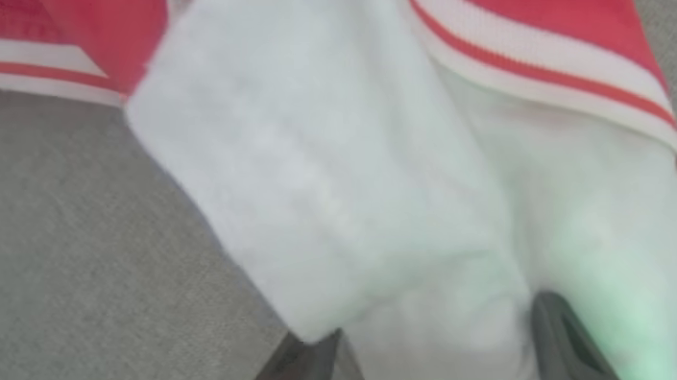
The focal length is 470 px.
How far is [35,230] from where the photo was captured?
160 millimetres

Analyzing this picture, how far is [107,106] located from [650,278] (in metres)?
0.157

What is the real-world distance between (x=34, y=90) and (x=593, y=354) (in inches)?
6.60

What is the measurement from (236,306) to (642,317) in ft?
0.324

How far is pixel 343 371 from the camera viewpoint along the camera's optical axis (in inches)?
4.66

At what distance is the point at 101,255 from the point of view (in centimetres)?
15.0

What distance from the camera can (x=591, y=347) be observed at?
7.7 cm

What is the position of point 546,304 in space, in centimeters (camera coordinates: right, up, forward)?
(4.1, -2.3, 8.8)

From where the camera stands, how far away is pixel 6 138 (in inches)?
6.80

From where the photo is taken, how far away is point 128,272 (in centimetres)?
14.5

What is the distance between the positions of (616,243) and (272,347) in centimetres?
8.7

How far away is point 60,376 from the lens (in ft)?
0.477

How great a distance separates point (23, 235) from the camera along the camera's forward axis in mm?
161

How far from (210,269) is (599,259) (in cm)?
9.9

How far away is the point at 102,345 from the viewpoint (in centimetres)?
14.3

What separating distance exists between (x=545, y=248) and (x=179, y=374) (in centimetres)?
10.1

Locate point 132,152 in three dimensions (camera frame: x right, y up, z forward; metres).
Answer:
(-0.059, 0.011, 0.154)

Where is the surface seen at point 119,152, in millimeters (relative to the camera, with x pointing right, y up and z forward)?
(-63, 11, 156)
